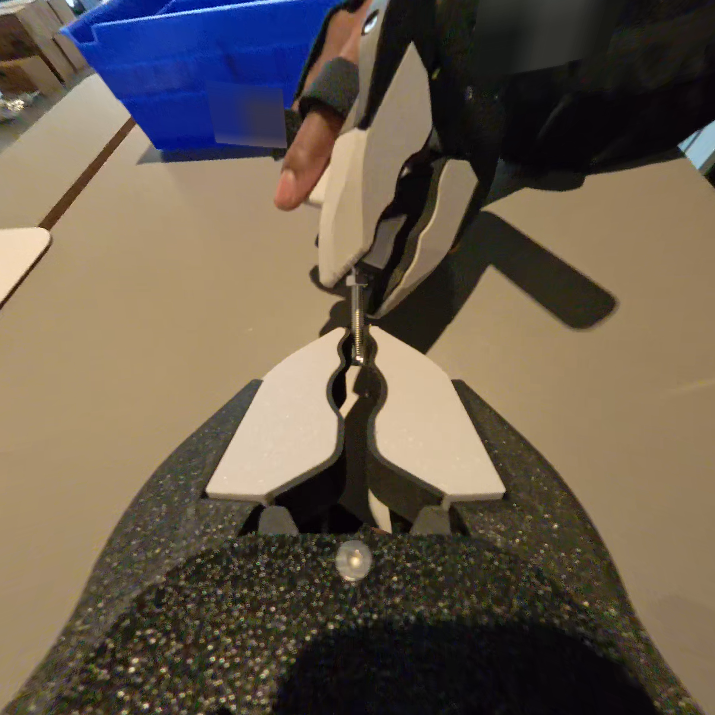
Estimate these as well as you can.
<question>Which is nearest the camera out of the blue bin near (186, 66) and the bolt near (356, 321)?
(A) the blue bin (B) the bolt</question>
<answer>(B)</answer>
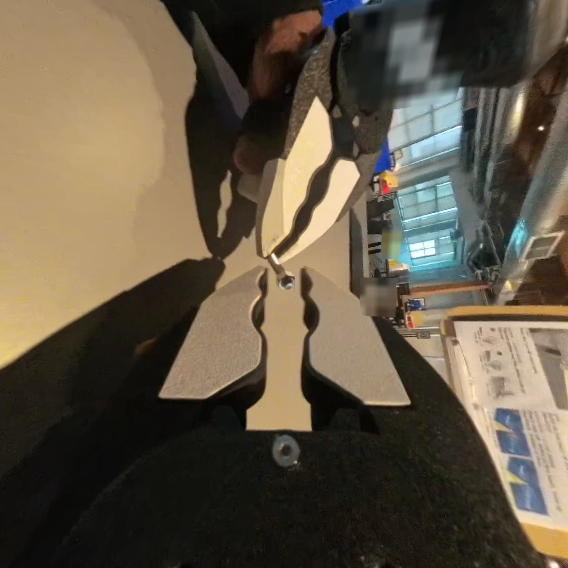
<question>Which is nearest the camera out of the point at (10, 178) and the paper sheet near (507, 408)?
(A) the paper sheet near (507, 408) (B) the point at (10, 178)</question>
<answer>(B)</answer>
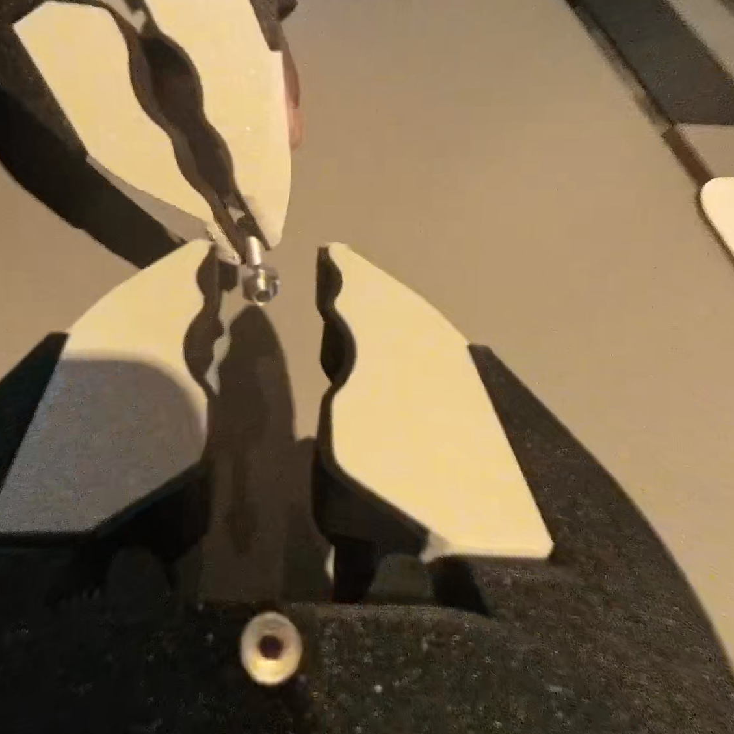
<question>Which is nearest the camera out of the beige table near (454, 61) and the dark mat near (642, 28)?
(A) the dark mat (B) the beige table</question>
<answer>(B)</answer>
